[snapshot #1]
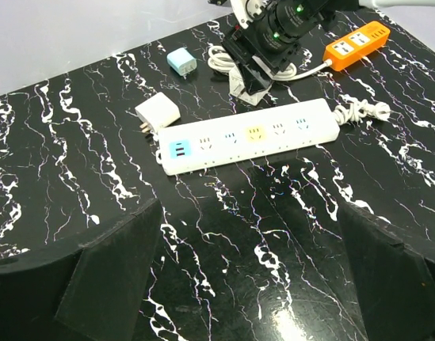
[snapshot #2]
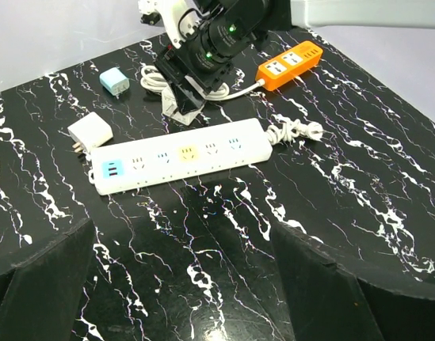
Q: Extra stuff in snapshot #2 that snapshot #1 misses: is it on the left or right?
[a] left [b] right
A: [b] right
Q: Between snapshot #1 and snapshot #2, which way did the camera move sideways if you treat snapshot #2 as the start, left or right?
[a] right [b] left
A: [b] left
